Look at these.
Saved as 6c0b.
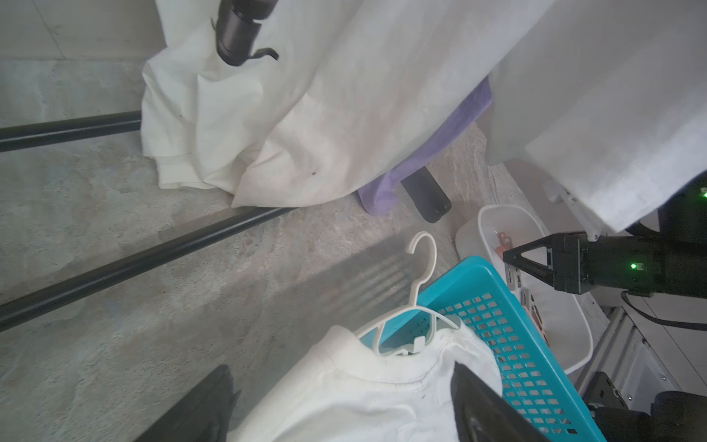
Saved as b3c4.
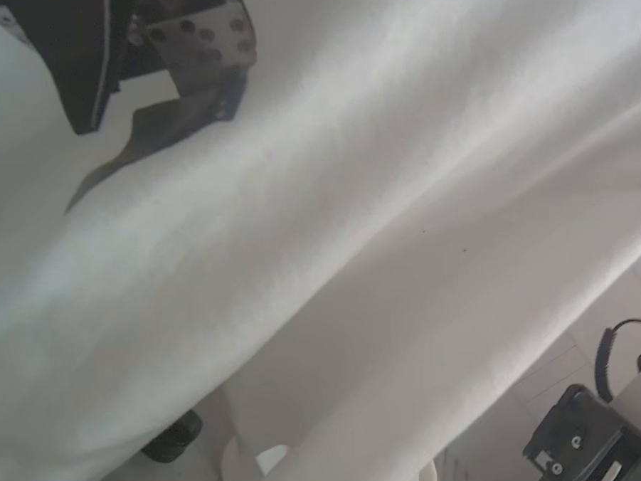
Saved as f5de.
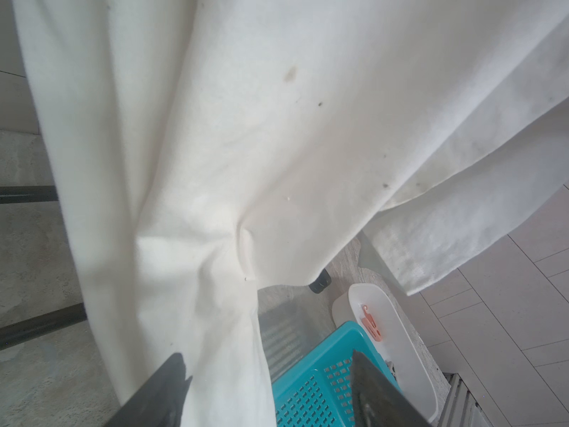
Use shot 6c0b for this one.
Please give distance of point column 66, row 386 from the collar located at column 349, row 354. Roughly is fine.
~235 mm
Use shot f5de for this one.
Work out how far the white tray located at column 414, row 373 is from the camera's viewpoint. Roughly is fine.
~509 mm
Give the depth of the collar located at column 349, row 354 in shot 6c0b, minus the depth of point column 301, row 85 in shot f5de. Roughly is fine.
55 mm
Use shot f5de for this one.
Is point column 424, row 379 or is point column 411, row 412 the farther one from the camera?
point column 424, row 379
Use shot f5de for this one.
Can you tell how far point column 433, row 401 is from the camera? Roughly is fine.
~462 mm
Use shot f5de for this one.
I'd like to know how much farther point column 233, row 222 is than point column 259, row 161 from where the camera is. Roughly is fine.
~26 mm
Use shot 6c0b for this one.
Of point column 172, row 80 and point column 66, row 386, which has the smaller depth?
point column 66, row 386
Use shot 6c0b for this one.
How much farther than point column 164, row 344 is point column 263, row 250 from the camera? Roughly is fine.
~68 mm
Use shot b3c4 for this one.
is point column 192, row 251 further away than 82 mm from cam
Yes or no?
yes
